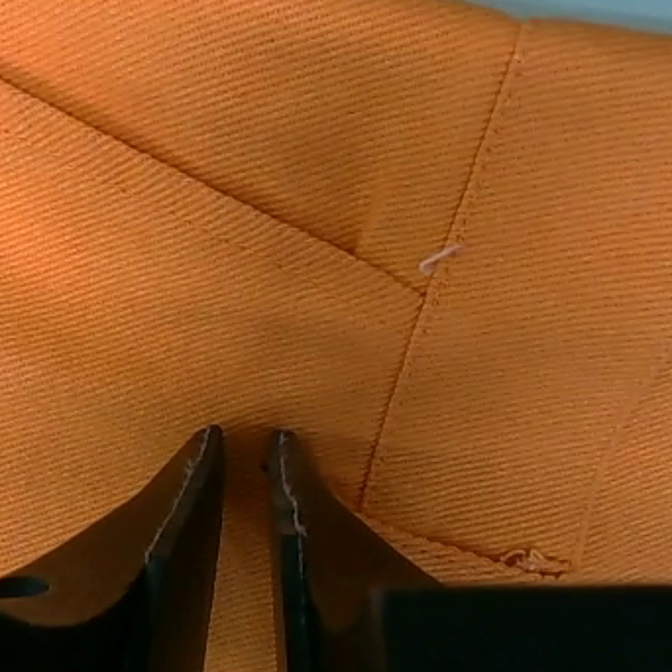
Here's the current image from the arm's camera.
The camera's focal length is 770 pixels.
Ignoring sideways offset, the orange cloth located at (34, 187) is ahead of the fingertips along the gripper's pointing direction by 3.3 cm.
Measured against the claw, the orange cloth lies left.
